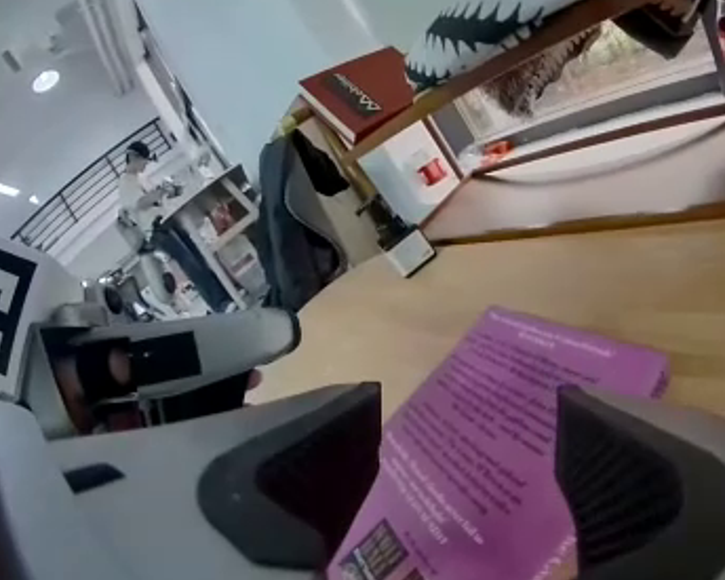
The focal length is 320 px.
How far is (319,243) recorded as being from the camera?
0.91 m

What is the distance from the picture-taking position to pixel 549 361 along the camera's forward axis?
0.626ft

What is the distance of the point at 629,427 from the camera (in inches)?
2.00

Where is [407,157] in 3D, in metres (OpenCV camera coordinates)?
(0.134, -0.432, 0.978)

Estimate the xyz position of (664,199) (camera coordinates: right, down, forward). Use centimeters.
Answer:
(33.1, -9.2, 24.0)

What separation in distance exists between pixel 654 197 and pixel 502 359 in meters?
0.28

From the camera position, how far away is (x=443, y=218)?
640 millimetres

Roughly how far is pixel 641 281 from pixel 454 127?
105.0cm

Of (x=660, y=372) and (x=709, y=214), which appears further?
(x=709, y=214)

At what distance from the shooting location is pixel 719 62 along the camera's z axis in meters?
0.25

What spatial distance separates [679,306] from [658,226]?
0.11 metres

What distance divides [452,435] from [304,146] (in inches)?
35.62

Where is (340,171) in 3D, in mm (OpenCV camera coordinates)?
(-91, -411, 1098)

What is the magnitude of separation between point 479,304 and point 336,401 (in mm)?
287

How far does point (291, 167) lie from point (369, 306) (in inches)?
20.42

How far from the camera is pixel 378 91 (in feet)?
1.78

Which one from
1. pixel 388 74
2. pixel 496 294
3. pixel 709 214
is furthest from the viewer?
pixel 388 74

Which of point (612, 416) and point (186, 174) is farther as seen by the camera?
point (186, 174)

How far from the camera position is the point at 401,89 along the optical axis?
0.55 meters

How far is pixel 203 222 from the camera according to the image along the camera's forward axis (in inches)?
83.16

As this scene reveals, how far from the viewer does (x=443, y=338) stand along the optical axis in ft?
1.13

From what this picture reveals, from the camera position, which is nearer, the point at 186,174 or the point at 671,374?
the point at 671,374

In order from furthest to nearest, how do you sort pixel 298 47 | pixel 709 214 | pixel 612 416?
pixel 298 47, pixel 709 214, pixel 612 416
